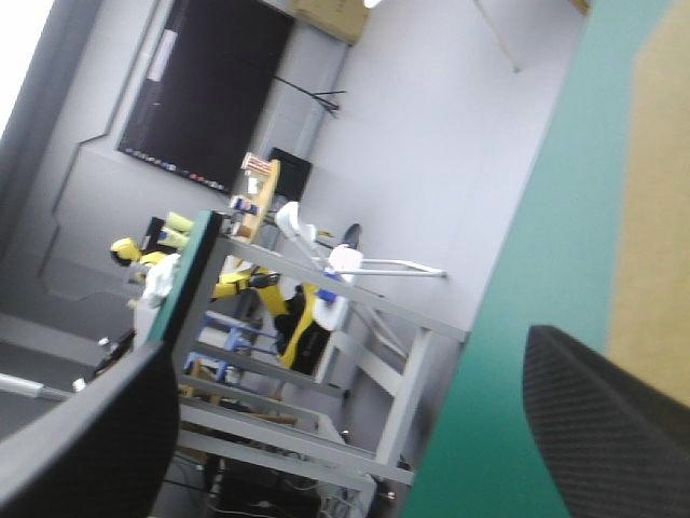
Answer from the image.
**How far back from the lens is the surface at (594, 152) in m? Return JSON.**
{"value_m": 0.58}

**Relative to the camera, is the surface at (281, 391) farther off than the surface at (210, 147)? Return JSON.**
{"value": false}

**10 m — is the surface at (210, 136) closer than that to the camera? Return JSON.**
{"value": true}

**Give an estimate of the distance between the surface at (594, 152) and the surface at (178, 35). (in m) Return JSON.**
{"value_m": 6.26}

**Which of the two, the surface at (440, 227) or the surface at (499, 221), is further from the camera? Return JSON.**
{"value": "surface at (440, 227)"}

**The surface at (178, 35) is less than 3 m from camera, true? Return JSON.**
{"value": false}

